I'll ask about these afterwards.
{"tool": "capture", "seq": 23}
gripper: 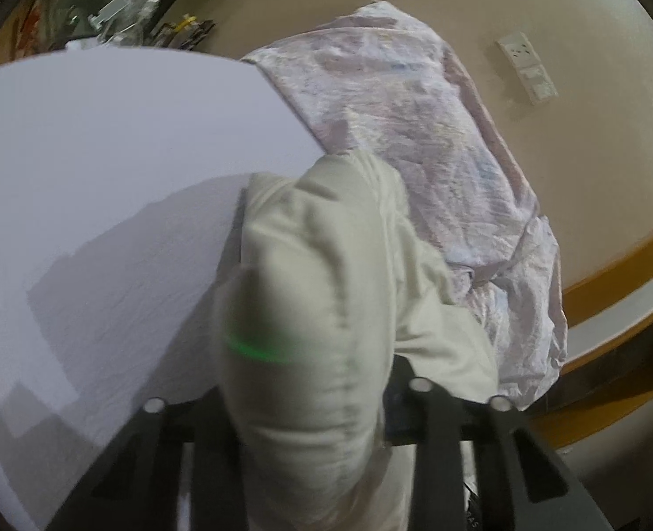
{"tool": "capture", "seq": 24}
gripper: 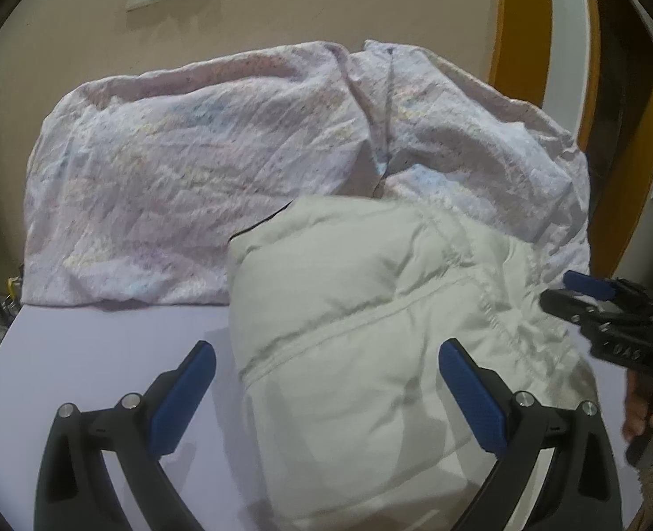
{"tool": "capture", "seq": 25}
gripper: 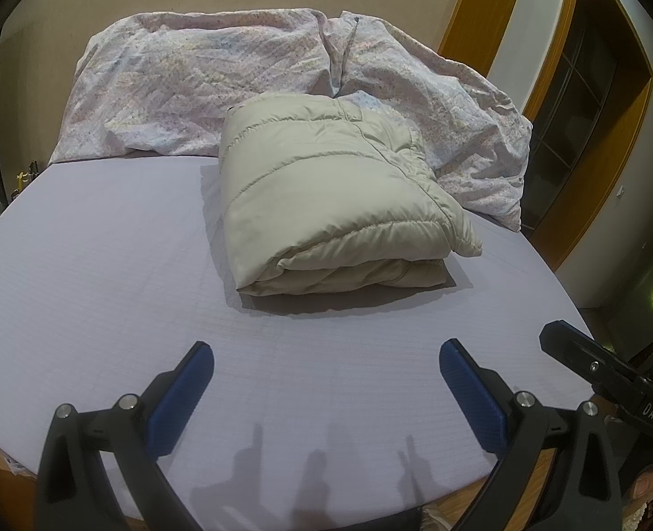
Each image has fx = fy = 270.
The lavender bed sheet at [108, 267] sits 8.2 inches from the camera.
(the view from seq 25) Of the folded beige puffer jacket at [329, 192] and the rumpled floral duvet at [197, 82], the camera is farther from the rumpled floral duvet.
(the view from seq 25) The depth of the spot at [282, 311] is 9.5 inches.
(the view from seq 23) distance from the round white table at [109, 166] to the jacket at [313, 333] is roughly 5.9 inches
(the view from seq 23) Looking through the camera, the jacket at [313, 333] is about 2.6 inches away.
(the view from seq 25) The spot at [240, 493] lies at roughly 4.8 inches from the camera.
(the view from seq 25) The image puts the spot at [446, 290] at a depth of 13.2 inches.
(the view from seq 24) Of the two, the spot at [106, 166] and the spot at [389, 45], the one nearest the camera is the spot at [106, 166].
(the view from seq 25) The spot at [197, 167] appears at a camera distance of 15.1 inches.
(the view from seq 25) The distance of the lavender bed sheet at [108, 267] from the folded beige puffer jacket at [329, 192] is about 9.1 inches.
